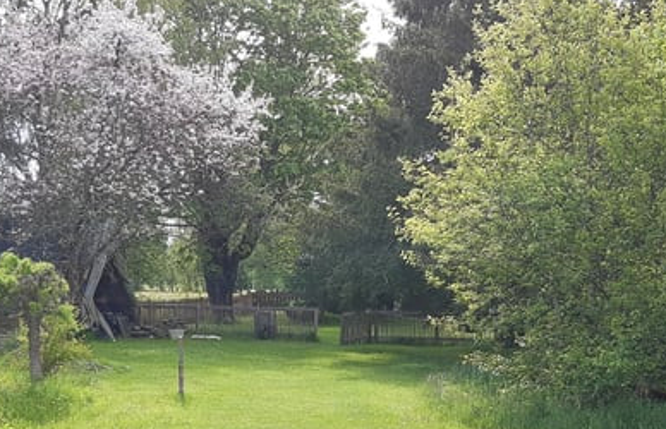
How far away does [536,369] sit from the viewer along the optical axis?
11481mm

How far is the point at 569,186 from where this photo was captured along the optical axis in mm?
11186

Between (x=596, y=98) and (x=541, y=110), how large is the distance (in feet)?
3.28

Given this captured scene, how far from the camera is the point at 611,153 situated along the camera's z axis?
11.3 metres

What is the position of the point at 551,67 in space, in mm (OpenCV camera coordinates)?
(3460, -2299, 12928)

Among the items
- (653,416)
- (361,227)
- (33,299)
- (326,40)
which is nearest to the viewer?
(653,416)

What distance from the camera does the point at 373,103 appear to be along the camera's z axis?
27.9 m

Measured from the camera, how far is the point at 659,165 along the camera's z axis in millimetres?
11327

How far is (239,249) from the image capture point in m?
30.6

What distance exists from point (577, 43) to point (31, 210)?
14455 millimetres

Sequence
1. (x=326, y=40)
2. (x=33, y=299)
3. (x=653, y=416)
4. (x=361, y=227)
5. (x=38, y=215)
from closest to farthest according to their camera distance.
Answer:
(x=653, y=416), (x=33, y=299), (x=38, y=215), (x=361, y=227), (x=326, y=40)

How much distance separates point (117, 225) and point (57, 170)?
2.16 m

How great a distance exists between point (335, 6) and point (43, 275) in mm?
20570

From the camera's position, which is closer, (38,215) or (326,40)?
(38,215)

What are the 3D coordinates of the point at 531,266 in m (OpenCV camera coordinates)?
(2.87, 0.76, 11.60)

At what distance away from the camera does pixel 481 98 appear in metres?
14.1

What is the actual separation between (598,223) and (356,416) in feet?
14.1

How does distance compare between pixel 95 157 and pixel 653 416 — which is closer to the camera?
pixel 653 416

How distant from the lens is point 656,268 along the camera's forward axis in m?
10.8

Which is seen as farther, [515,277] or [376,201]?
[376,201]

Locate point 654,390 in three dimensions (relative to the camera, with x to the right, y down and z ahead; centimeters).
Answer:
(507, 276, 1236)

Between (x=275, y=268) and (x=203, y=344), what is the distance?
68.6ft

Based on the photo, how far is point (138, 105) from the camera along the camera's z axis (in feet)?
69.7
